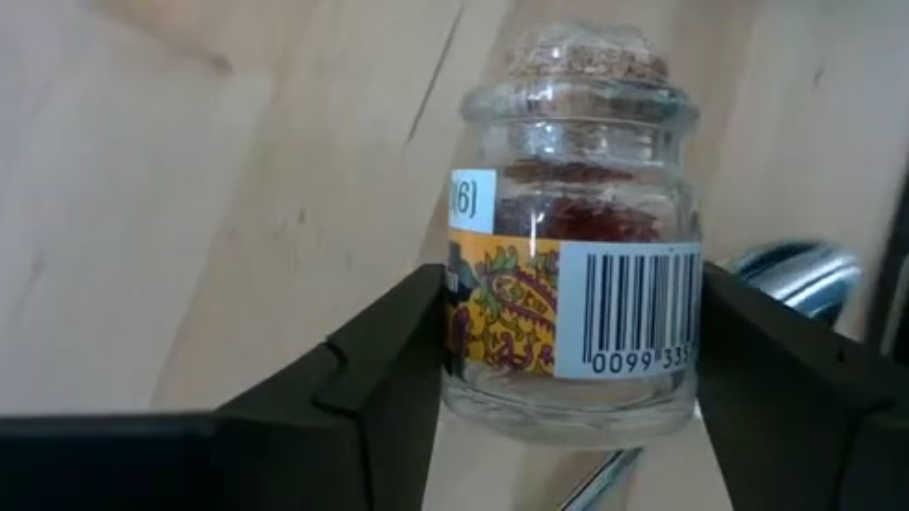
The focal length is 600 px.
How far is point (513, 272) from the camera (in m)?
0.082
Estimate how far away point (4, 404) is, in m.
0.125
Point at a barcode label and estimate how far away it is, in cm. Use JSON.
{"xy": [629, 285], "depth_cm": 7.9}
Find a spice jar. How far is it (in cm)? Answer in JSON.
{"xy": [575, 238], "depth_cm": 7.9}
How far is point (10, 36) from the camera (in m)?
0.126
